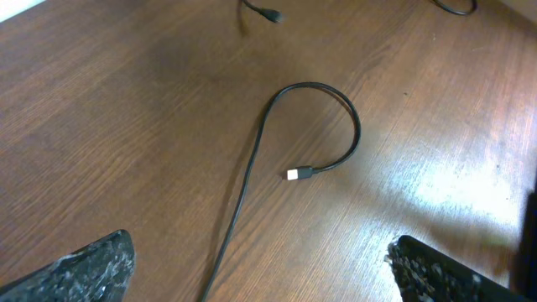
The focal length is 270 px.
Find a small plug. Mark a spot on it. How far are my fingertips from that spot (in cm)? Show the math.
Where the fingertips would meet: at (266, 247), depth: about 9.5 cm
Small plug: at (303, 172), depth: about 34.3 cm
Forward = object depth - fingertip depth = 34.3 - 9.5 = 24.8 cm
Right of the fingertips: about 4.4 cm
Down from the fingertips: about -0.7 cm
Straight-line distance = sqrt(forward^2 + right^2 + down^2) = sqrt(24.8^2 + 4.4^2 + (-0.7)^2) = 25.2 cm
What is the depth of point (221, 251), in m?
0.290
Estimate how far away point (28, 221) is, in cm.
26.4
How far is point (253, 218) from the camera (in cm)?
31.3
